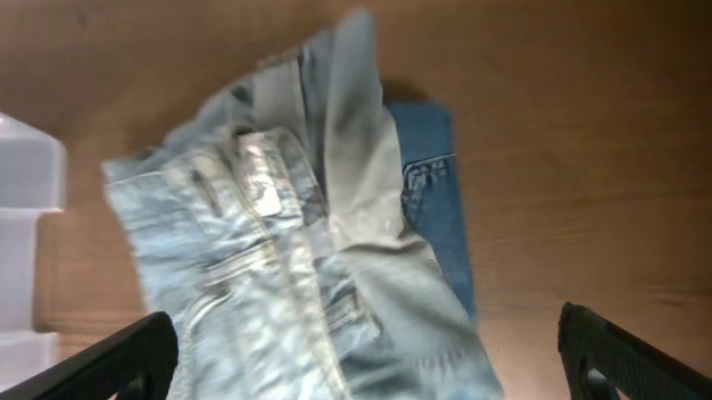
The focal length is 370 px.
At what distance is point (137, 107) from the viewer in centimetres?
33.4

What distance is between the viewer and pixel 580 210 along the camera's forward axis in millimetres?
307

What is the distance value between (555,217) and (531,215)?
0.02 meters

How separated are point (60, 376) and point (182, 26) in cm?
36.2

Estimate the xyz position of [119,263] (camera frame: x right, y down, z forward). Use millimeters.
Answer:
(-204, 55, 315)

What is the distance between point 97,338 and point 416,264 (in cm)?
28.4

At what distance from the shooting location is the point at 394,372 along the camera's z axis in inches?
8.19

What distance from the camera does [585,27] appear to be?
1.078 feet

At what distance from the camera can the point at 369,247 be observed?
21.2cm

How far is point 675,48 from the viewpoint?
0.32 m

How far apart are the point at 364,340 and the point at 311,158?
11.3 centimetres

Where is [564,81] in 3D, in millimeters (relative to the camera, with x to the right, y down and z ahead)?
(183, -104, 323)

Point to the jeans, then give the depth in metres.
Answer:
[288,256], 0.219 metres

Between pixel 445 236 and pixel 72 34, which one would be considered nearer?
pixel 445 236

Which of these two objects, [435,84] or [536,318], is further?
[435,84]

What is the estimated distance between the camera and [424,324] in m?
0.20

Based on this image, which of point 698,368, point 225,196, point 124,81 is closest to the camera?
point 225,196

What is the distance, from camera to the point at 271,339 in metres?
0.21
